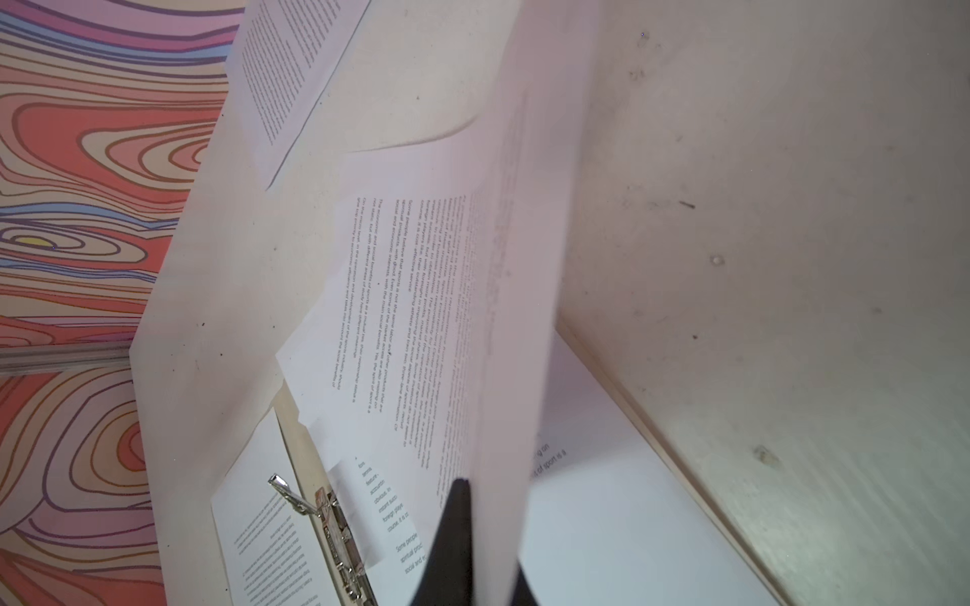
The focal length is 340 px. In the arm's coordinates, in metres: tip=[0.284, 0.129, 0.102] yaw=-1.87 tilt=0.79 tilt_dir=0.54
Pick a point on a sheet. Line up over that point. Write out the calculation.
Sheet: pixel (294, 34)
Where the gripper would land: (575, 416)
Offset right in the image: about -0.263 m
Offset up in the image: about 0.297 m
Image right, in the arm's axes = (cos(yaw), sin(yaw)) = (cos(-1.87), sin(-1.87)) = (-0.295, -0.956)
Image up, in the arm's axes = (-sin(yaw), cos(yaw)) = (0.956, -0.295)
Move = offset right * image right + offset up * image up = -0.263 * (-0.295, -0.956) + 0.297 * (0.956, -0.295) = (0.362, 0.164) m
New position = tip + move = (0.284, 0.129) + (0.362, 0.164) = (0.646, 0.293) m
Length of the move = sqrt(0.362^2 + 0.164^2) = 0.397 m
Lined up before moving (within 0.02 m)? 0.397 >= 0.02, so no
